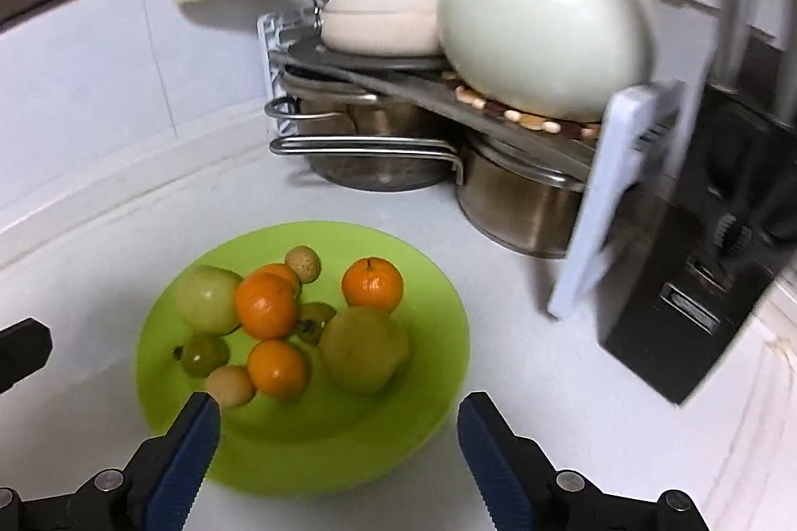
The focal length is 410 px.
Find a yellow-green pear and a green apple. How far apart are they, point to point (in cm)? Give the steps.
Yellow-green pear: pixel (364, 350), depth ≈ 21.7 cm
Green apple: pixel (208, 297), depth ≈ 25.2 cm
Difference in the image plane ≈ 10.0 cm
Depth difference = 25.2 - 21.7 = 3.5 cm
Total distance = √(difference in the image plane² + depth difference²) = √(10.0² + 3.5²) = 10.6 cm
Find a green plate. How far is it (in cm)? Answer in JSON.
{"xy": [420, 401], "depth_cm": 22.1}
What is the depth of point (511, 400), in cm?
23.1
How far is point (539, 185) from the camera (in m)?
0.27
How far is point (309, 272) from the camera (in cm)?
29.8
